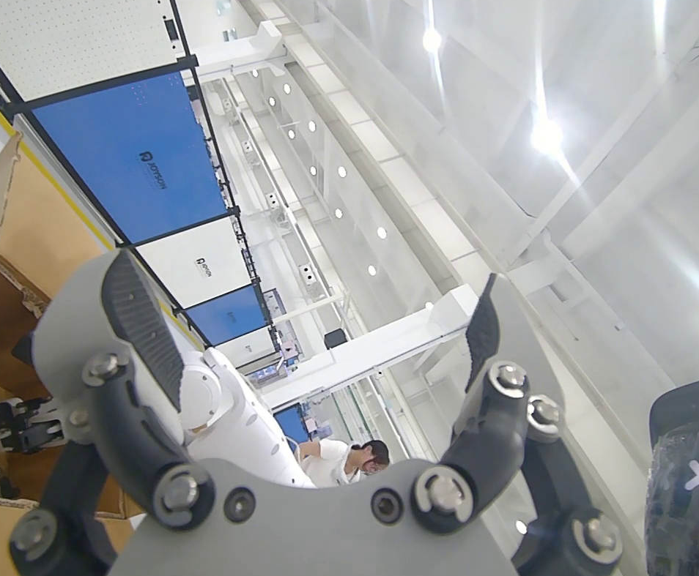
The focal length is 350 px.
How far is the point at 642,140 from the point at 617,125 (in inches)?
11.24

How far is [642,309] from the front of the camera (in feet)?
13.609

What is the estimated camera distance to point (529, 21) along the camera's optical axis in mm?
3963

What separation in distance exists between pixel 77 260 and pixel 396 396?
774.1cm

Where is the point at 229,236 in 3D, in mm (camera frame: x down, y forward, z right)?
(-546, 3563, -1253)

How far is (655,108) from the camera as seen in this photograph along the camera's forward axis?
3.259 m

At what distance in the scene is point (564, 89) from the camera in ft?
13.006

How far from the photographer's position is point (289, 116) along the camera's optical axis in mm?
8024

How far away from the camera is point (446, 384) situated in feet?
24.443

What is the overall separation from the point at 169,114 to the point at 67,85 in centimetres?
61.9

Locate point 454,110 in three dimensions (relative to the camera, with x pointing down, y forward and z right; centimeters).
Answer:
(-280.1, 545.5, 166.6)

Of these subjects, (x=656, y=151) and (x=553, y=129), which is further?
(x=553, y=129)

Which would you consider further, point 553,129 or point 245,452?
point 553,129

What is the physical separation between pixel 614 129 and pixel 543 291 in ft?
7.392

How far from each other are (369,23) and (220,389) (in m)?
7.449

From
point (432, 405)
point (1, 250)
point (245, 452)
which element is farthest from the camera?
point (432, 405)

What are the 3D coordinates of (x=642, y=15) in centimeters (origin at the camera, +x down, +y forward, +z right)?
(-250.9, 298.7, 273.1)

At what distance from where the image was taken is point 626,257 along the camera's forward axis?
160.69 inches

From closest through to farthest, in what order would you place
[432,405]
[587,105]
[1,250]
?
[1,250] → [587,105] → [432,405]

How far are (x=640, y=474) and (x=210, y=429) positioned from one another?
19.998ft

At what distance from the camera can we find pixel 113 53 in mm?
1780

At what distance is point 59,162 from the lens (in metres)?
2.158

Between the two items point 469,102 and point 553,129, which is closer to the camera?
point 553,129
